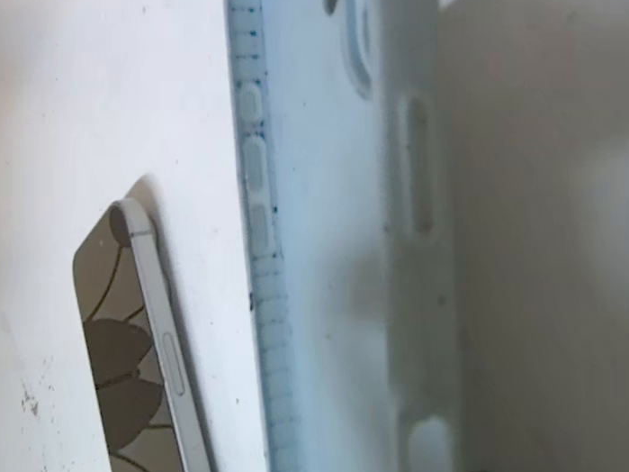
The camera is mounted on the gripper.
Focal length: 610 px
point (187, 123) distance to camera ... 0.183 m.
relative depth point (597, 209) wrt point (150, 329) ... -0.104 m.
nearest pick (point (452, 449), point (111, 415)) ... Point (452, 449).
